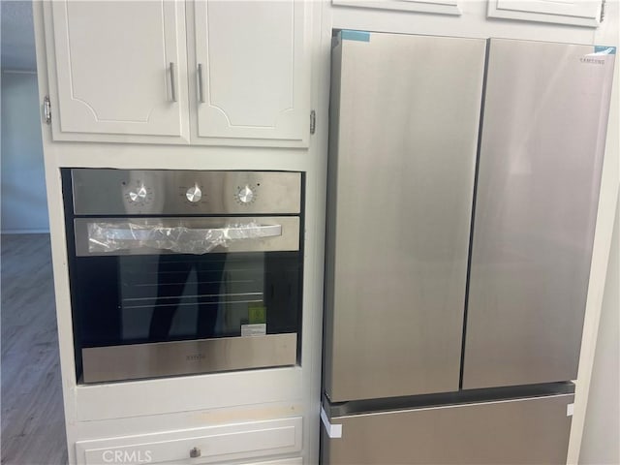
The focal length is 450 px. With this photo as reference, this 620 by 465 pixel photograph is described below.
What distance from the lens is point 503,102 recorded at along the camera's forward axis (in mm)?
1284

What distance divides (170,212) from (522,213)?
1.05m

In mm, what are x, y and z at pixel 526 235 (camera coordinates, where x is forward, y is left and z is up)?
(1369, -666, -10)

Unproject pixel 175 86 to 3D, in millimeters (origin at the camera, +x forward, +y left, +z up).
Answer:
(1207, 364, 395)

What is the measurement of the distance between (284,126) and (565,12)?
94cm

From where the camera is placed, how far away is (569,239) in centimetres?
140

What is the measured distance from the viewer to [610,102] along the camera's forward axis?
1.42 m

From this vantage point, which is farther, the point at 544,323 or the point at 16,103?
the point at 16,103

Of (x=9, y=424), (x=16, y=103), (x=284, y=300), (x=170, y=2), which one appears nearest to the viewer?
(x=170, y=2)

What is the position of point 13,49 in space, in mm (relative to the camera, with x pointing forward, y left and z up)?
(4758, 3172, 1951)

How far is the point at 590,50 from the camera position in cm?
130

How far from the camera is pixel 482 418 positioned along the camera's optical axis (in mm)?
1442

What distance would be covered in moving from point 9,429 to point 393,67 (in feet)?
8.04

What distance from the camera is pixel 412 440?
1405mm

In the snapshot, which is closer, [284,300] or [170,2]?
[170,2]

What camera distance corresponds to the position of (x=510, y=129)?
1302mm

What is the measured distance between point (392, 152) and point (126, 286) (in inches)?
33.9

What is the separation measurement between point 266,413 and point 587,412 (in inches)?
47.5

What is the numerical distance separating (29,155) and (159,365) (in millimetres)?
6232

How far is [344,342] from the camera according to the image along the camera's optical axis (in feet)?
4.31

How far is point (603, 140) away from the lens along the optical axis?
4.46 feet

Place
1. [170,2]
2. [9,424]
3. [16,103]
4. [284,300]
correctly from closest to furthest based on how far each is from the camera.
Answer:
1. [170,2]
2. [284,300]
3. [9,424]
4. [16,103]

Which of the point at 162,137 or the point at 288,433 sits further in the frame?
the point at 288,433
